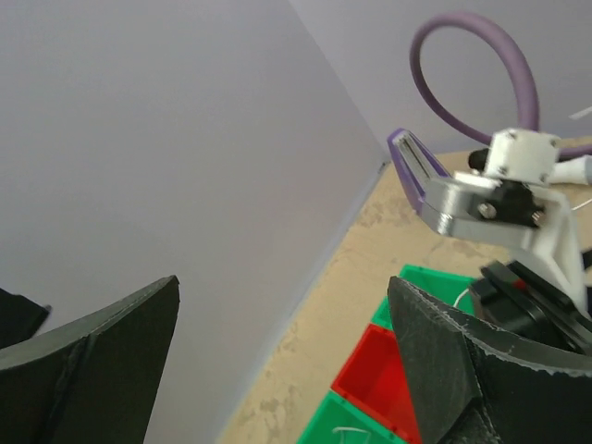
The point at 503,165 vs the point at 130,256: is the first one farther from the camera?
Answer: no
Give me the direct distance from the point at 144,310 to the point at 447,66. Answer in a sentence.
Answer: The point at 144,310 and the point at 447,66 are 81.2 cm apart.
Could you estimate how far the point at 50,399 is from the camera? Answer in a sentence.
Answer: The depth of the point at 50,399 is 7.2 cm.
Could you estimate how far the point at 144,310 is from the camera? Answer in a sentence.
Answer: The point at 144,310 sits 11.4 cm from the camera.
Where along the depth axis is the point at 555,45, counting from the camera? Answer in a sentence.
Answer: The point at 555,45 appears at a camera distance of 61.3 cm.
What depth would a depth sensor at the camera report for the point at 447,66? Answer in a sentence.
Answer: The camera is separated from the point at 447,66 by 75.0 cm.
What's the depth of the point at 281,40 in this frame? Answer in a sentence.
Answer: Relative to the camera, the point at 281,40 sits at a depth of 82.3 cm.
